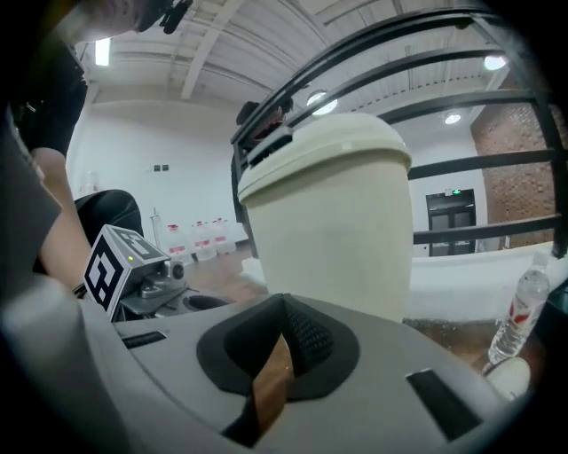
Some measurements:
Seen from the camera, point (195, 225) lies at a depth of 1.94 m.
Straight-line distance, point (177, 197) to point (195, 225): 0.56 m.
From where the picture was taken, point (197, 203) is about 2.01 m away.
